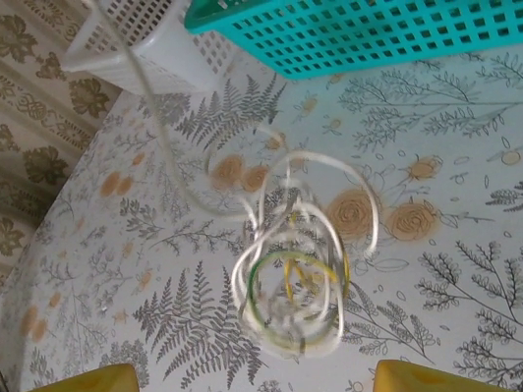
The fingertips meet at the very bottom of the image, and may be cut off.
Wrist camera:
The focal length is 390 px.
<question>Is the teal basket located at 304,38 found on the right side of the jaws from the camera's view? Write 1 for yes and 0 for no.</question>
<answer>1</answer>
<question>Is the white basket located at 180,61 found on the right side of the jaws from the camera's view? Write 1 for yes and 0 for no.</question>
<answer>0</answer>
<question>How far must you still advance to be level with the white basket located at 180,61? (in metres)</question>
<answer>About 0.361 metres, forward only.</answer>
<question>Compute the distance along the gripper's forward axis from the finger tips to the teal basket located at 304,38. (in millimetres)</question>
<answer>258 millimetres forward.</answer>
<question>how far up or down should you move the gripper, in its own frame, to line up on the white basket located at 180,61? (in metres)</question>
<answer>It's 0.068 metres up in the gripper's frame.</answer>
